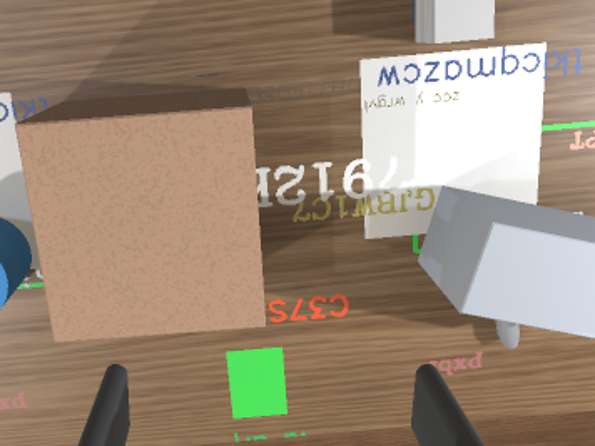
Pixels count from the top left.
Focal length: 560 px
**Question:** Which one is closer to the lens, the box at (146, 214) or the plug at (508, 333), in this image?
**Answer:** The box.

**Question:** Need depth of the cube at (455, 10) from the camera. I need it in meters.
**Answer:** 0.248 m.

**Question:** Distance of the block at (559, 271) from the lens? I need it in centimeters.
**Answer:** 26.1 cm.

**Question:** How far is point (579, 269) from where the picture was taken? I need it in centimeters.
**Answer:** 26.1 cm.

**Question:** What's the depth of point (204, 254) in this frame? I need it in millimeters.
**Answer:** 227 mm.

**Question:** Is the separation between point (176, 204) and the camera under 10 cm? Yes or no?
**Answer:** No.

